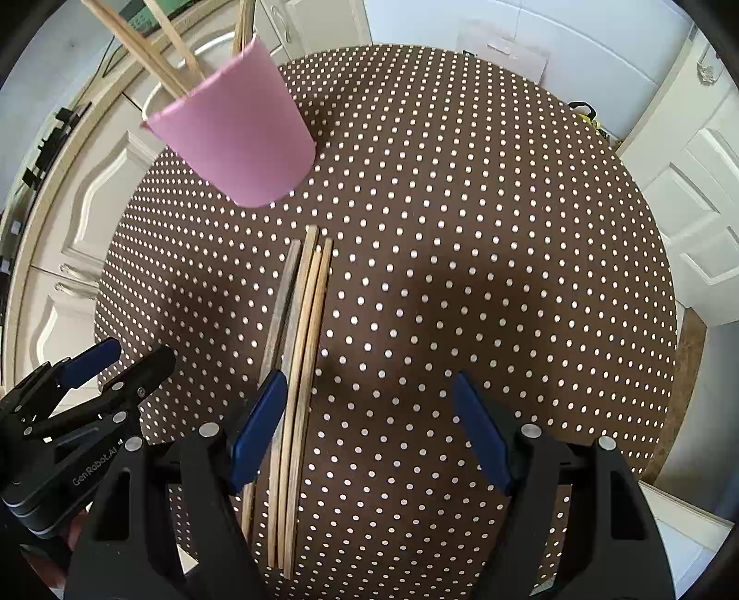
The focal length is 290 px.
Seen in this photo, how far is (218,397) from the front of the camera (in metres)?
0.164

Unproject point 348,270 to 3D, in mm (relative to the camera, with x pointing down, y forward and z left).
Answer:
(-19, 166, 12)

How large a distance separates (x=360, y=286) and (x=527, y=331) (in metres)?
0.100

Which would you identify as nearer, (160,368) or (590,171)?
(160,368)

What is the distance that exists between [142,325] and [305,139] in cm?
20.5

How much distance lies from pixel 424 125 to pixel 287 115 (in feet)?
0.330

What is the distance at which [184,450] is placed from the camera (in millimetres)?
60

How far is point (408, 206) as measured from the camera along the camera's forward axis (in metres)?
0.167

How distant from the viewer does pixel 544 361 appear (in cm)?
13.7

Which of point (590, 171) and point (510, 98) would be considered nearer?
point (590, 171)

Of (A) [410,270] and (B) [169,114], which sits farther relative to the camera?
(A) [410,270]

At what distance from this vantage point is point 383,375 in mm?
152

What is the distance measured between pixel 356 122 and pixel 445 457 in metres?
0.237

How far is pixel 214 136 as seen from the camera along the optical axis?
0.112 m

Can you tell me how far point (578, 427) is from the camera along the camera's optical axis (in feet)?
0.406

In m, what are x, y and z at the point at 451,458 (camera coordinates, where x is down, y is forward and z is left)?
(0.086, 0.135, -0.045)

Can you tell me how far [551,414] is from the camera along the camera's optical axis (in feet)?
0.426
